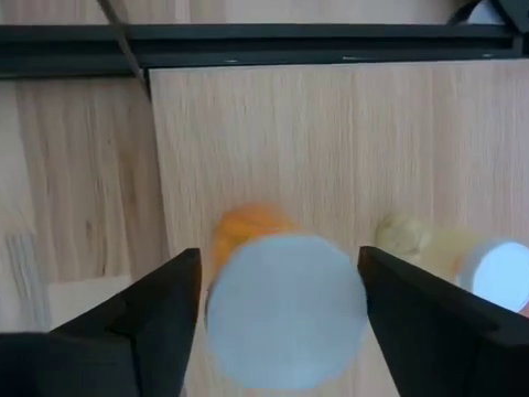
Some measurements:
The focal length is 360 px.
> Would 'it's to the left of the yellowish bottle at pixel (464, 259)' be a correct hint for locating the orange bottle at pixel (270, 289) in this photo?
yes
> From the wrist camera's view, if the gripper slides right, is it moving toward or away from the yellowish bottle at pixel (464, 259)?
toward
